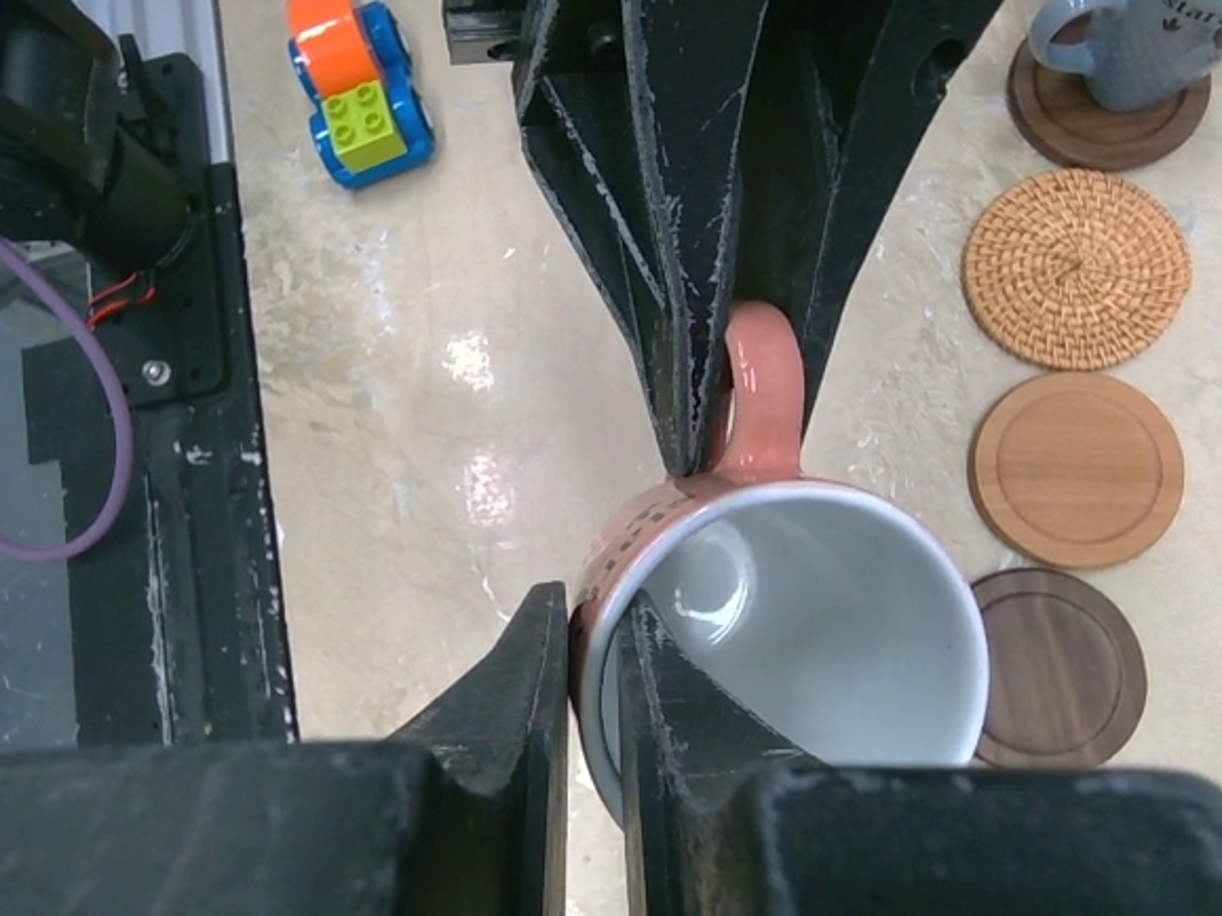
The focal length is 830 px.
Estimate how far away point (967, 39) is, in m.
0.117
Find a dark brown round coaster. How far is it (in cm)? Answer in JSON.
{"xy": [1056, 110], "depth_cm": 39.3}
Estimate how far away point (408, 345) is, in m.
0.424
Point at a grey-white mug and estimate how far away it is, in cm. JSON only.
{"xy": [1159, 36], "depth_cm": 33.0}
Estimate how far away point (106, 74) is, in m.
0.347
